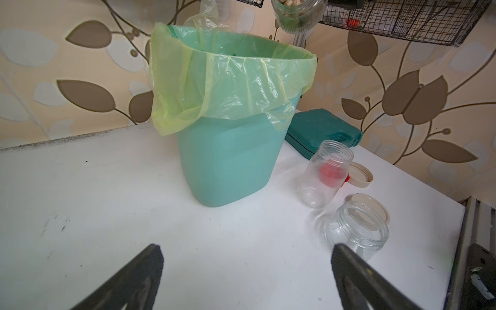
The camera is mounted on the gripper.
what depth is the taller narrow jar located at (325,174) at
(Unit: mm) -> Estimated at 330 mm.
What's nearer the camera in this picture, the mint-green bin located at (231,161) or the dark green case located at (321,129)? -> The mint-green bin is nearer the lens.
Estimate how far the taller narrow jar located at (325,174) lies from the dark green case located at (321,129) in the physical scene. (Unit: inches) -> They're about 10.5 in apart.
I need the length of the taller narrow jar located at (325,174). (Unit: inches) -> Around 5.6 in, longest side.
